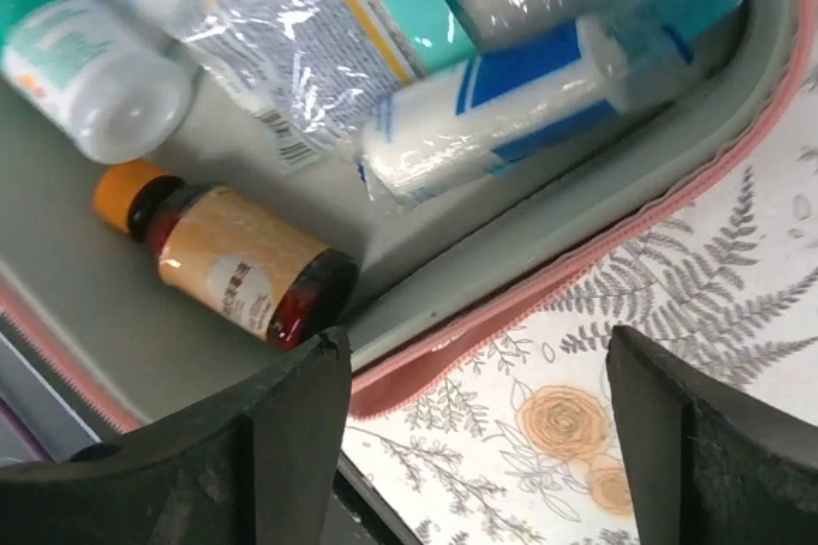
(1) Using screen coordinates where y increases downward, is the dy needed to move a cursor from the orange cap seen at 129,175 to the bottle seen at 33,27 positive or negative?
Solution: negative
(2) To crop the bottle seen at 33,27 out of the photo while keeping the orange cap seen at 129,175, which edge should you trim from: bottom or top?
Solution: top
